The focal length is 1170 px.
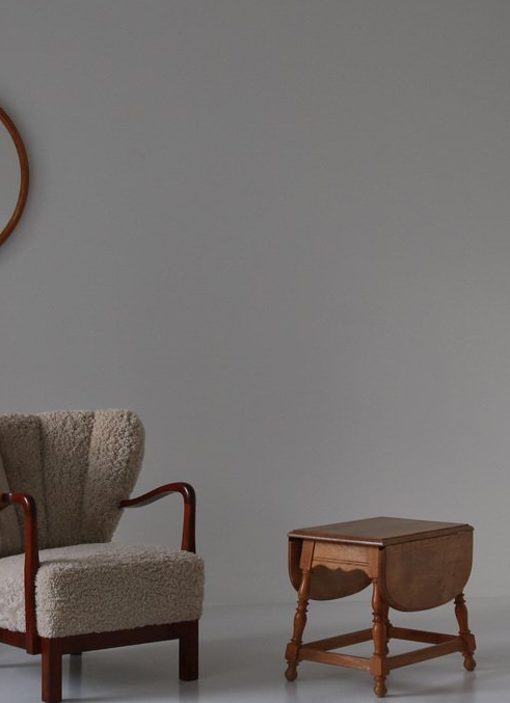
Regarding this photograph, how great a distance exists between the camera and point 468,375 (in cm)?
467

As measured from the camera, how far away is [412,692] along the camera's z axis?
10.4 ft

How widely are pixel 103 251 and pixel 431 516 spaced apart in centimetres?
163

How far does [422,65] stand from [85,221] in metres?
1.48

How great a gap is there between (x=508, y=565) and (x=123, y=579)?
209cm

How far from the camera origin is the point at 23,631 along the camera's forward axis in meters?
3.12

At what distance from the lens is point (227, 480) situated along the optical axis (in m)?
4.46

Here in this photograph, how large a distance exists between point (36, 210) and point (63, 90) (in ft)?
1.51

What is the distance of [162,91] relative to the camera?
4411 mm

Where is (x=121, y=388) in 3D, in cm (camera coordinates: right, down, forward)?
(-50, 14, 438)

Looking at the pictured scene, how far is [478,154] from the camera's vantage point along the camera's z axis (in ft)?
15.4

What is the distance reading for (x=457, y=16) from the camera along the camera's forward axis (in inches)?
184

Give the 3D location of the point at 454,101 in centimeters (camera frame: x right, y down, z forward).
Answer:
(80, -100, 466)

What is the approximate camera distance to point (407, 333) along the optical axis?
4.62 metres

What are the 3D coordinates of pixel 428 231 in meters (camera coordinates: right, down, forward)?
(0.69, -0.48, 4.64)

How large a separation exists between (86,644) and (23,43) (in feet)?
7.53

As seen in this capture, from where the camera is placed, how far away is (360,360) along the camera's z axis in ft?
15.0

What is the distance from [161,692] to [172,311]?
164 cm
